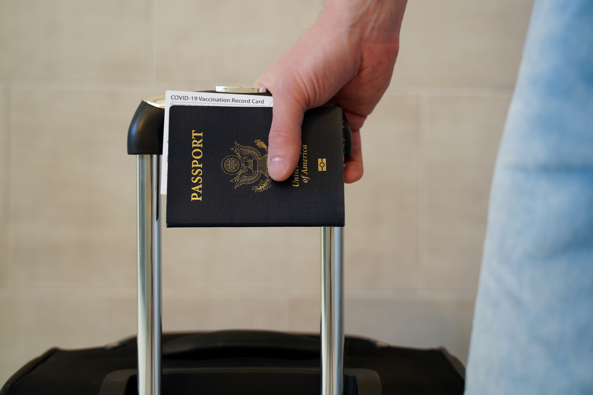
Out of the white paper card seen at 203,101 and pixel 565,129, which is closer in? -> Pixel 565,129 is in front.
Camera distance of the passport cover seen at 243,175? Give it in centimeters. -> It's roughly 31.1 centimeters from the lens.
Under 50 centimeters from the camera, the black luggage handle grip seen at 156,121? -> yes
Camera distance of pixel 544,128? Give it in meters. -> Somewhere near 0.192 meters.
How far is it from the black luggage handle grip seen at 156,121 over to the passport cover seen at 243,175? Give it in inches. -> Just about 2.9 inches.
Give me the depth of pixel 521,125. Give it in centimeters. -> About 20.0 centimeters from the camera.
